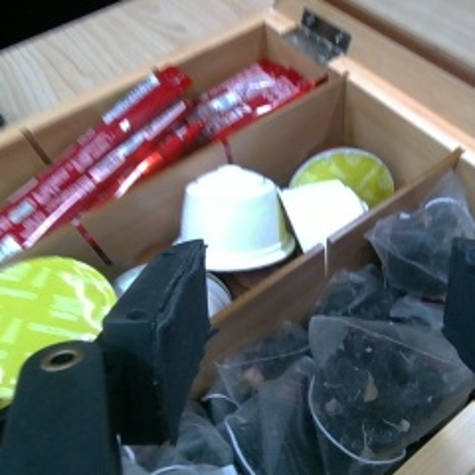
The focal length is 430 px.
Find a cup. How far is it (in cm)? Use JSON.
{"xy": [234, 216], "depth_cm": 16.8}
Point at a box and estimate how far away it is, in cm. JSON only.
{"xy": [396, 103], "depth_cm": 19.2}
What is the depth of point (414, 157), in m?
0.193
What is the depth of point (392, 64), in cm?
19.8
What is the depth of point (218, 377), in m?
0.156
